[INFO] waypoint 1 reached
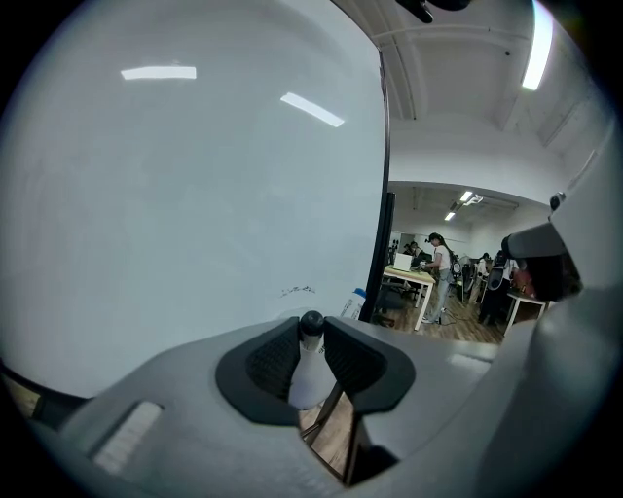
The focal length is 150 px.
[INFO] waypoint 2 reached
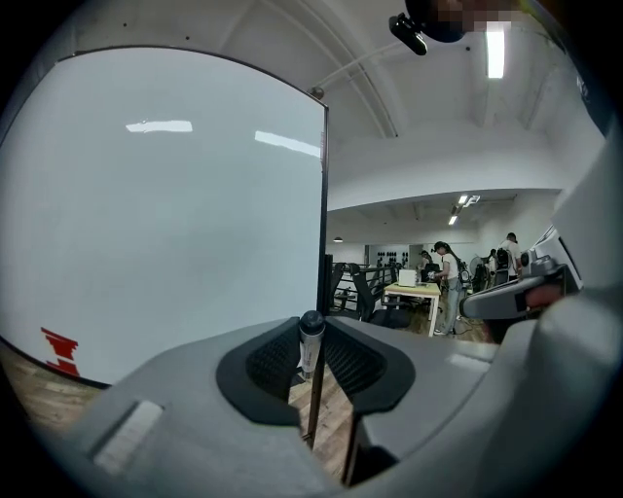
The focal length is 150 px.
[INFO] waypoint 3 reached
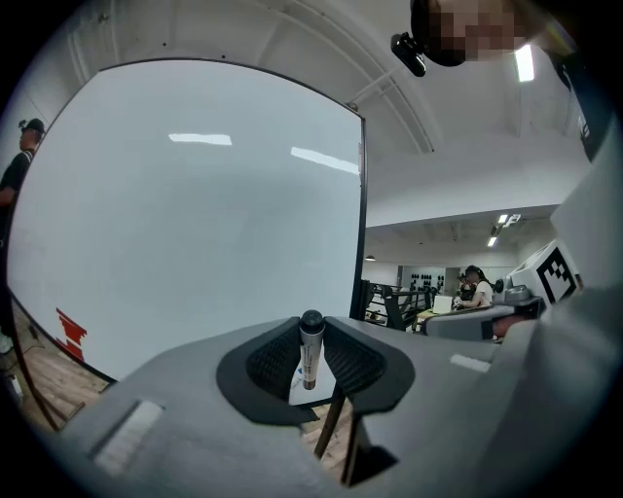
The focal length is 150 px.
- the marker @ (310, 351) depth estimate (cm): 10
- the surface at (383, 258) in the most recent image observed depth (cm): 408
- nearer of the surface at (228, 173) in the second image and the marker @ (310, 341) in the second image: marker @ (310, 341) in the second image
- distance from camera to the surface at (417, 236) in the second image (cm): 396
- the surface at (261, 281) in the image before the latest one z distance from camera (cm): 30
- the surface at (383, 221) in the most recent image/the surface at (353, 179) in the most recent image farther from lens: surface at (383, 221) in the most recent image
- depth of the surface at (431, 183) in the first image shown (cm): 175
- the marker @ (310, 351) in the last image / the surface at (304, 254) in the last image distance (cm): 19
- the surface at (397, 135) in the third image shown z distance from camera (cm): 199
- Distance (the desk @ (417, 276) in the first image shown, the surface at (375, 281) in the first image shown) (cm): 213
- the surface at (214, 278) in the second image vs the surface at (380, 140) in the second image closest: surface at (214, 278) in the second image
